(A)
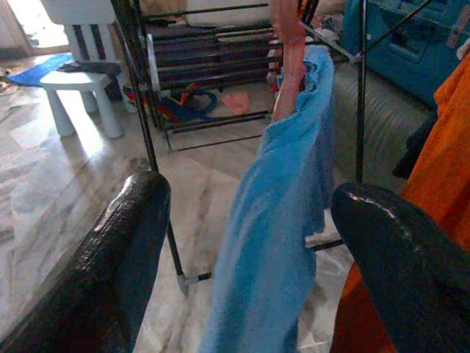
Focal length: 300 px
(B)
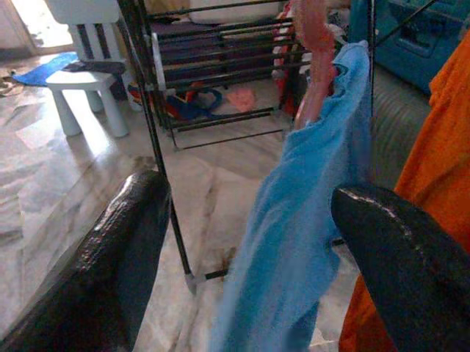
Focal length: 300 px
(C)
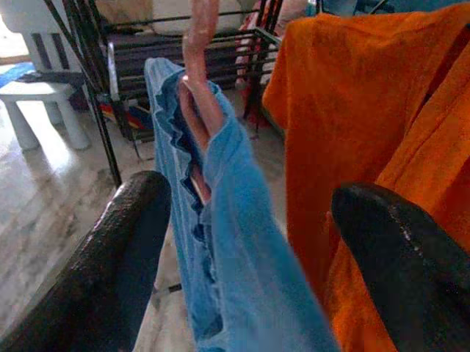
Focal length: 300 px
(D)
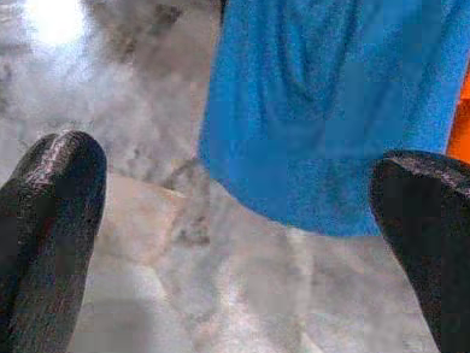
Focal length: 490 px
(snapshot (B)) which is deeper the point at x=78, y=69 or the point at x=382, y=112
the point at x=78, y=69
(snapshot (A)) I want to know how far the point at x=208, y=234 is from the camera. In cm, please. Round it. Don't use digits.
ninety-seven centimetres
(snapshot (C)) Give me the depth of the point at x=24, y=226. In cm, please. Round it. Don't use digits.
one hundred centimetres
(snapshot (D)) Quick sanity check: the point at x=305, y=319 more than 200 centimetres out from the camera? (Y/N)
N
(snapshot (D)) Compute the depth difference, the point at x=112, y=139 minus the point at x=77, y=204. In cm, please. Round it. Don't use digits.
one hundred twelve centimetres
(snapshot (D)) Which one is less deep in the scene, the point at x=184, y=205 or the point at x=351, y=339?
the point at x=351, y=339
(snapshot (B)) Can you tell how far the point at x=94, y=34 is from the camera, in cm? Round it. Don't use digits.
one hundred thirty-three centimetres
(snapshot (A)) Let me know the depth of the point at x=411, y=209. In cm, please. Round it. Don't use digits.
seven centimetres
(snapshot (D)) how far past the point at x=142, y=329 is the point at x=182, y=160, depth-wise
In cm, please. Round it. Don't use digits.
twenty-nine centimetres
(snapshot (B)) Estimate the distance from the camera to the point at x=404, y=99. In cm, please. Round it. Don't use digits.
seventy-seven centimetres
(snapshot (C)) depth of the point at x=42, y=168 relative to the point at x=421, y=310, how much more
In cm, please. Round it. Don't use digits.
one hundred sixteen centimetres
